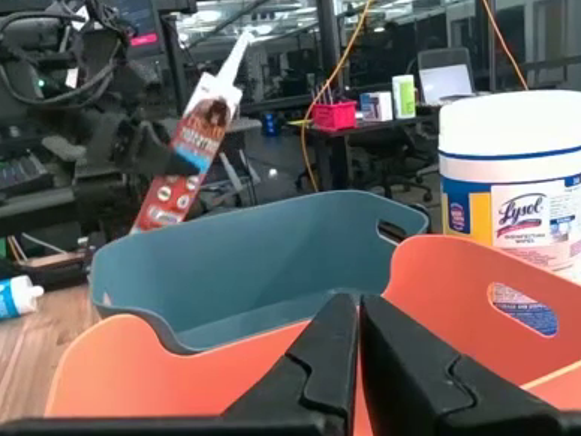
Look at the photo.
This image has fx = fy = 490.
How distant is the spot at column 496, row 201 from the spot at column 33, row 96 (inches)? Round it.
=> 17 in
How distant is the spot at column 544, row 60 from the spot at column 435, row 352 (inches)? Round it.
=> 226 in
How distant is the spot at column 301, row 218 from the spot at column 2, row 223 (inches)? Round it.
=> 40 in
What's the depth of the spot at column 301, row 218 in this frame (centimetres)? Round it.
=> 55 cm
